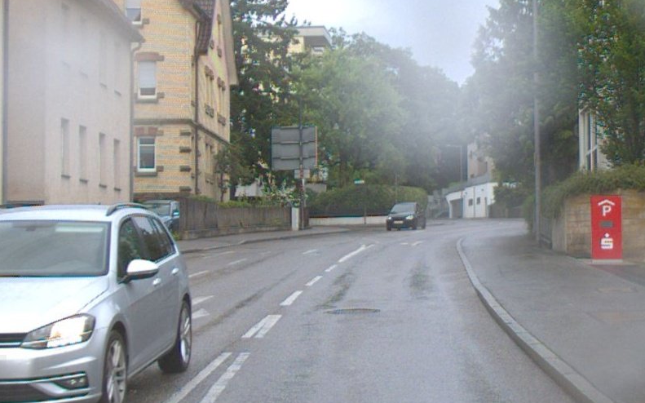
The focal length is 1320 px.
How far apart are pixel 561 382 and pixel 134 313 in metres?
3.63

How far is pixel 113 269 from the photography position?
922 centimetres

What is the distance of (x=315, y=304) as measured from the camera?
19616 millimetres

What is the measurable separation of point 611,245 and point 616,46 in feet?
19.4

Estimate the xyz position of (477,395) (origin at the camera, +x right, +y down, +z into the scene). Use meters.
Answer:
(1.21, 1.44, 10.26)

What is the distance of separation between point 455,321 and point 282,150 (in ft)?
170

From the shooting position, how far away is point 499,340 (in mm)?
14087

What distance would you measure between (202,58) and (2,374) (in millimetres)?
51111

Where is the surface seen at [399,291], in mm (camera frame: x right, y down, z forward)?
(1263, 1407, 21586)

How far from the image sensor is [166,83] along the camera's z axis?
57155mm

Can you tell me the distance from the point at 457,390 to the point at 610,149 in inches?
935

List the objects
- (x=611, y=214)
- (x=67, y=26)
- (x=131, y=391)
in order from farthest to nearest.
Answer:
(x=67, y=26) > (x=611, y=214) > (x=131, y=391)

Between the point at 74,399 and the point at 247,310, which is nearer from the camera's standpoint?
the point at 74,399

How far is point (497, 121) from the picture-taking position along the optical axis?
45.8 m

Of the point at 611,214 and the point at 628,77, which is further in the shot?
the point at 628,77

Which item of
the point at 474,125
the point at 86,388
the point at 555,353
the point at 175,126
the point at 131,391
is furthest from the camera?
the point at 175,126

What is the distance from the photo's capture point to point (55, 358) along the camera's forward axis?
29.4ft

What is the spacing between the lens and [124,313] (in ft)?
30.2

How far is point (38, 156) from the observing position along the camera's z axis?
114ft

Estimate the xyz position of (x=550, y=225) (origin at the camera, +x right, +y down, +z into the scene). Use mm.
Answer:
(6723, 667, 38667)

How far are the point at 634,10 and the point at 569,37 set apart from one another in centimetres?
181

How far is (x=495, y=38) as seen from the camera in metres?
47.7

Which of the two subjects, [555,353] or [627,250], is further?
[627,250]
